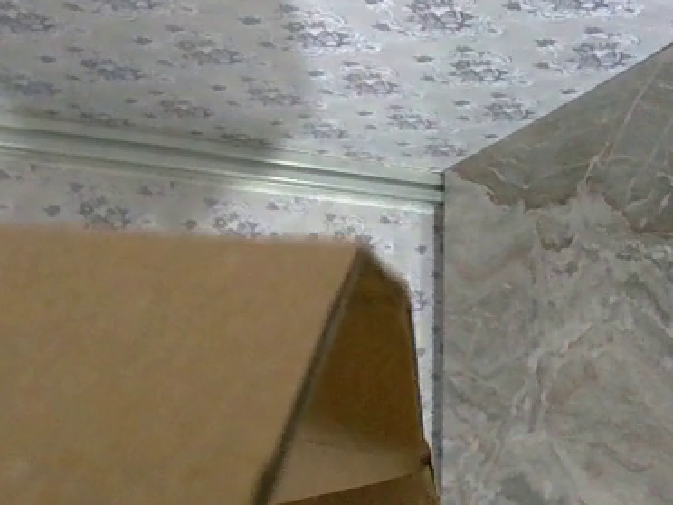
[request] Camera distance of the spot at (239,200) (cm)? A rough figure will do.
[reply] Close to 74 cm.
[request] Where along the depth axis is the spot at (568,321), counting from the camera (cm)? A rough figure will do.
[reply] Maybe 56 cm.
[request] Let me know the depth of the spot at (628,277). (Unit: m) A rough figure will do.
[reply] Looks like 0.50 m.
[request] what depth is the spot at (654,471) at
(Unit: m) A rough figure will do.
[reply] It's roughly 0.46 m from the lens.
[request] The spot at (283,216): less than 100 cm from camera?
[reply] yes
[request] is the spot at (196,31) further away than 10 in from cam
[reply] yes
